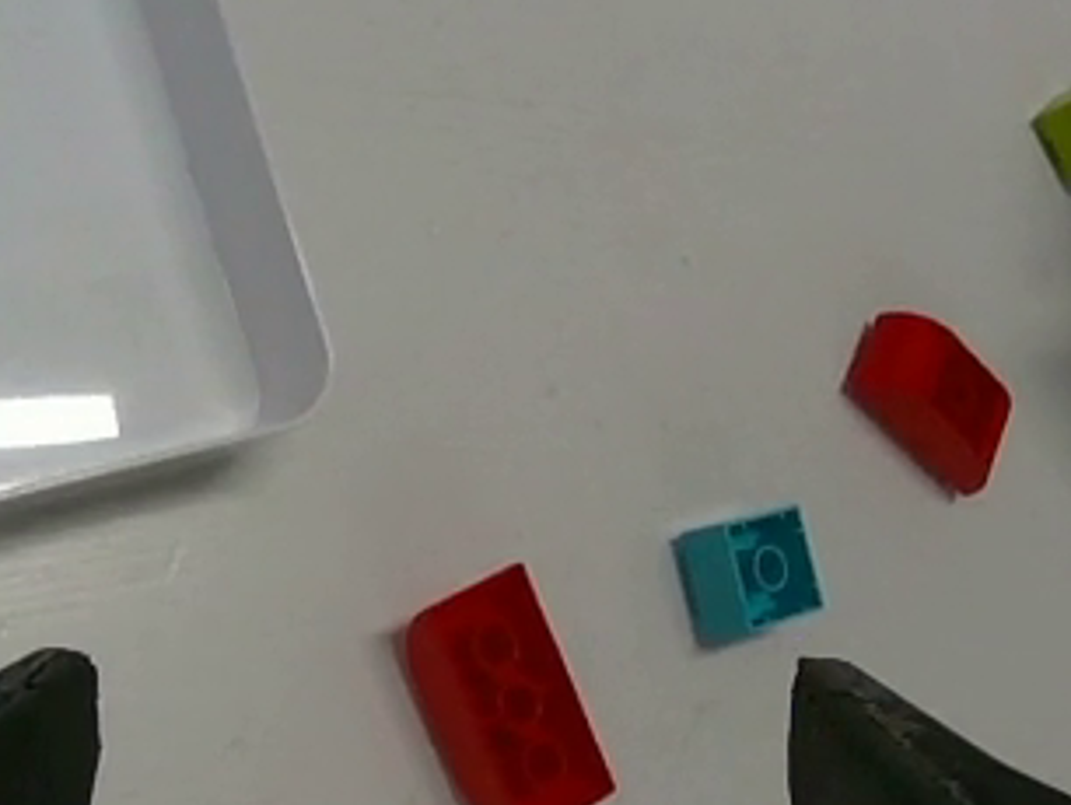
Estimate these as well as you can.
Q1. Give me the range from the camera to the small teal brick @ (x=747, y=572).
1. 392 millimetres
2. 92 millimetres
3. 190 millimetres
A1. 1. 392 millimetres

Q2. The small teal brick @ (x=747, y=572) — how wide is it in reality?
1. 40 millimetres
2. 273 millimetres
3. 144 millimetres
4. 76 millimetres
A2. 1. 40 millimetres

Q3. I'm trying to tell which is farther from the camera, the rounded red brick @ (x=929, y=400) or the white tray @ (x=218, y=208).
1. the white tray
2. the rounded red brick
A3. 2. the rounded red brick

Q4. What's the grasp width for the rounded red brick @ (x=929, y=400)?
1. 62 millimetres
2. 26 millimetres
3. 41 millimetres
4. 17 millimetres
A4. 3. 41 millimetres

